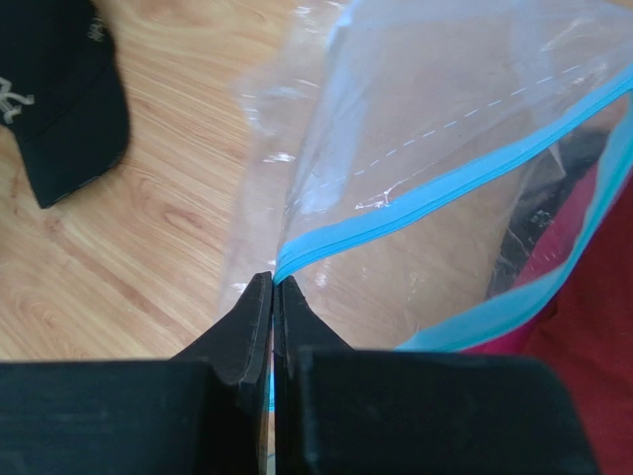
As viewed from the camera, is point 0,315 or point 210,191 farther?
point 0,315

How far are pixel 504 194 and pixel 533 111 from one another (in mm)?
55

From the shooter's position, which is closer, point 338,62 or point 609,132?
point 609,132

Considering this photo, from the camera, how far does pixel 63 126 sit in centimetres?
40.7

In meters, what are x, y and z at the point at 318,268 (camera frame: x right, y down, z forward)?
(0.001, 0.025, 0.343)

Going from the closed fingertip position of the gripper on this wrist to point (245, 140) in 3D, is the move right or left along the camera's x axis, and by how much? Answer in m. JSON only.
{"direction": "left", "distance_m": 0.047}

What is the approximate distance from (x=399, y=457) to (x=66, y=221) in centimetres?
50.9

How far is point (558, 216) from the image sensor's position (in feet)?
0.903

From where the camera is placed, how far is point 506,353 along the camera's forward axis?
26.0cm

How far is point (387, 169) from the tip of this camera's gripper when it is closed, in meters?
0.186

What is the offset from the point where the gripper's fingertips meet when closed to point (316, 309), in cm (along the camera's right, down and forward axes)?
(1.5, 4.2, 19.7)

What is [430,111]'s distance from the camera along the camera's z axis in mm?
308

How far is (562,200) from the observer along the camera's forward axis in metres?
0.277

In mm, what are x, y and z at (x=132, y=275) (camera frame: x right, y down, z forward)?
(-188, 38, 414)

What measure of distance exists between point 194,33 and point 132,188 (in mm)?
163

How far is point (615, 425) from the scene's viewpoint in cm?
23.9

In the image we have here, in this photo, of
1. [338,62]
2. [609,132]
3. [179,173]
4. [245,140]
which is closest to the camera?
[609,132]

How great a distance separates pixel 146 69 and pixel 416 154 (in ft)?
0.948

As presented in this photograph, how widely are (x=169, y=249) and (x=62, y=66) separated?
0.211 m

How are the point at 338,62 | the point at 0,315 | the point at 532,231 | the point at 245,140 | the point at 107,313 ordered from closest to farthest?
the point at 532,231, the point at 338,62, the point at 245,140, the point at 107,313, the point at 0,315

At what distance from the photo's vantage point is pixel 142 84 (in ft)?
1.366

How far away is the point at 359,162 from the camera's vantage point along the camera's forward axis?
31.9 centimetres

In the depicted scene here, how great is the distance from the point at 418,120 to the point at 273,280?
21.5cm

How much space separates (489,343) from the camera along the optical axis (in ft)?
0.874

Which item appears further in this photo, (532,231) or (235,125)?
(235,125)

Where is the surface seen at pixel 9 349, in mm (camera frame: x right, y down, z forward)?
(-376, 137, 480)

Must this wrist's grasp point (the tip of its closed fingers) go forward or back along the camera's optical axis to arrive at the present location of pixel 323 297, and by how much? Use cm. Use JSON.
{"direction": "forward", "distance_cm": 19.5}
